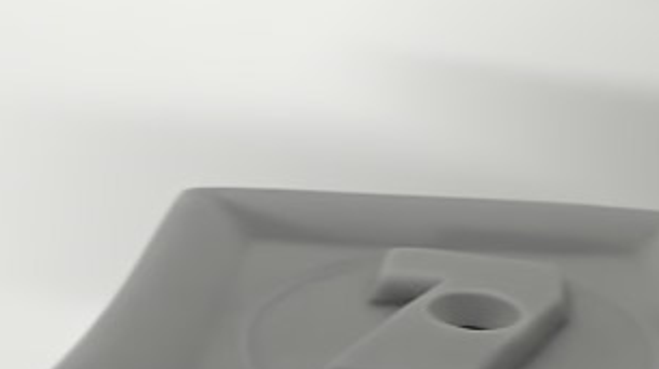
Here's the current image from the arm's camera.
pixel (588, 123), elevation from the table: 0.0 cm.
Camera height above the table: 20.2 cm.
